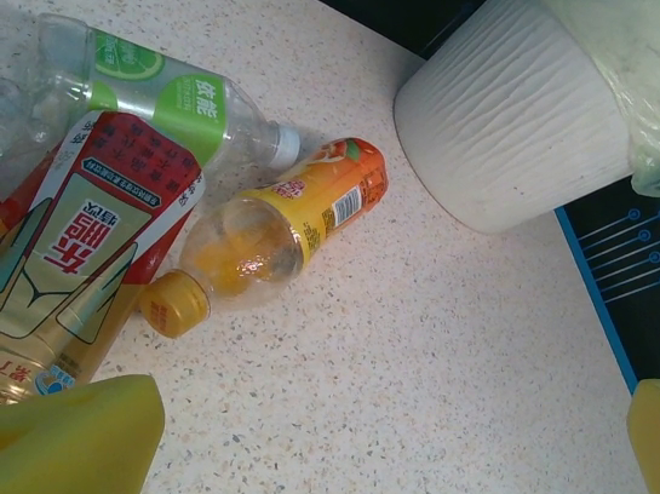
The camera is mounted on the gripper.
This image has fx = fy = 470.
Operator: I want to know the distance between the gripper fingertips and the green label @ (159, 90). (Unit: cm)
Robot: 23.7
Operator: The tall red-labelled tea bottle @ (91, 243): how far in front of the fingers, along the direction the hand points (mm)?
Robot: 98
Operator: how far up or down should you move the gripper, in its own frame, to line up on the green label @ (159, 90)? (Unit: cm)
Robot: 2.4 up
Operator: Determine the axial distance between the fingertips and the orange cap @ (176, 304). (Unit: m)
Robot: 0.115
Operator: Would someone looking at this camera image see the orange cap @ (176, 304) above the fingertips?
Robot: yes
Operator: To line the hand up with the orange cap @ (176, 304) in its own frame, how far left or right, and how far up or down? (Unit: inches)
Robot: 4.1 left / 2.4 down
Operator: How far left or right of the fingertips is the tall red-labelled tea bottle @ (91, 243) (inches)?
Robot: 4.9 left
